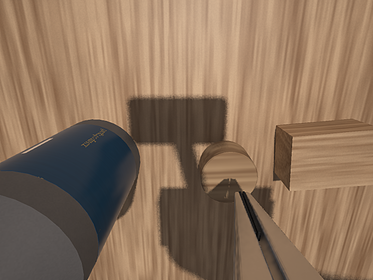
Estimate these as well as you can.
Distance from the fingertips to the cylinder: 31 mm.
